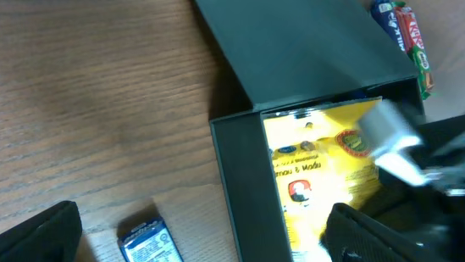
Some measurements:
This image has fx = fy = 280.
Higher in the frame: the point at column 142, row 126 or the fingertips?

the point at column 142, row 126

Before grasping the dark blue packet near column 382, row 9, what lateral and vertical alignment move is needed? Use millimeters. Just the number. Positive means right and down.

[237, -44]

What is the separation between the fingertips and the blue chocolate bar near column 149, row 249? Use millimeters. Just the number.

143

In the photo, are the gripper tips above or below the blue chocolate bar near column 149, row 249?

above

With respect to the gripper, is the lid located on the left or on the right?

right

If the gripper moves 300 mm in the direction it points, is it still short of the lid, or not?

nope

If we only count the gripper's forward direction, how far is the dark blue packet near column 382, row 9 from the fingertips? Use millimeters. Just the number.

313

